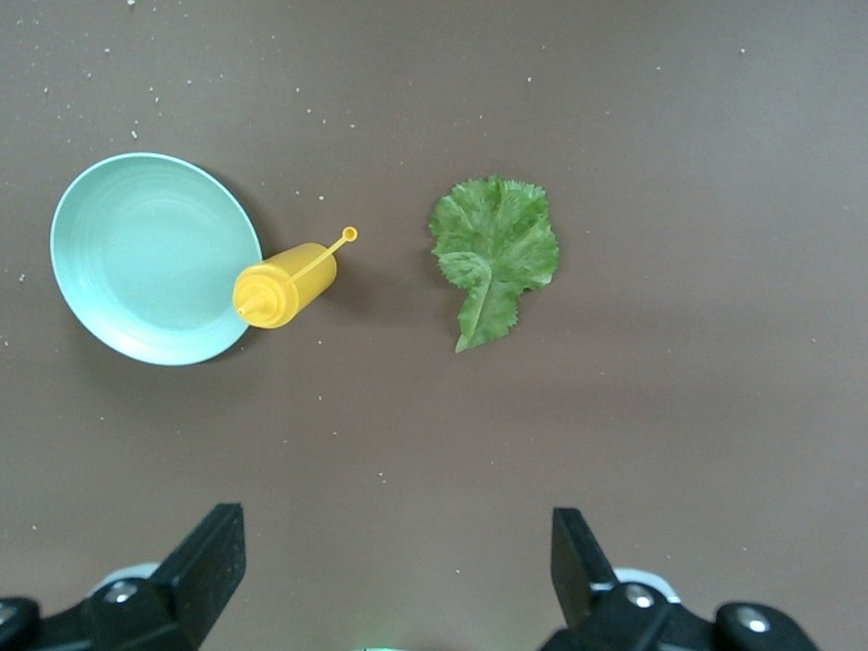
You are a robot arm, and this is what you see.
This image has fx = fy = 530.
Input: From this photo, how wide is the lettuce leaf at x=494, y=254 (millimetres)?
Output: 111 mm
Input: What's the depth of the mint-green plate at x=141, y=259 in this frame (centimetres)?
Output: 50.5 cm
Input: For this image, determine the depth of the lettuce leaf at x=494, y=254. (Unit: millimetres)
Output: 493 mm
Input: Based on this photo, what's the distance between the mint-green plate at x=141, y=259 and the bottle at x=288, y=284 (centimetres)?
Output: 22.9 cm
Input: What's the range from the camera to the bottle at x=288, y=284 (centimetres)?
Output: 36.9 cm
